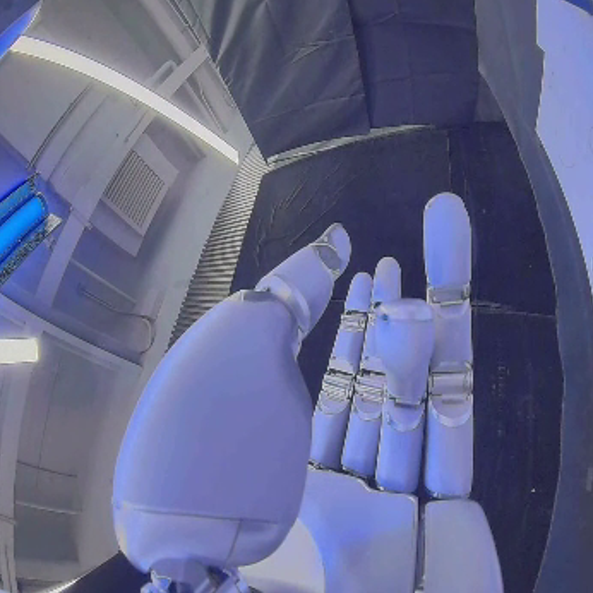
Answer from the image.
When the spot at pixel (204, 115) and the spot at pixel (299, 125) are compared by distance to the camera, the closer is the spot at pixel (299, 125).
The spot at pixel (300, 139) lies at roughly 1.27 metres from the camera.
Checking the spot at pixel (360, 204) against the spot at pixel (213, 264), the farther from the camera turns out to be the spot at pixel (213, 264).
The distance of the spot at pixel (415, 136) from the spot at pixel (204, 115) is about 1.99 metres.
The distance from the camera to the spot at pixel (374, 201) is 0.93 metres.
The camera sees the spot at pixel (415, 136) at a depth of 0.98 metres.
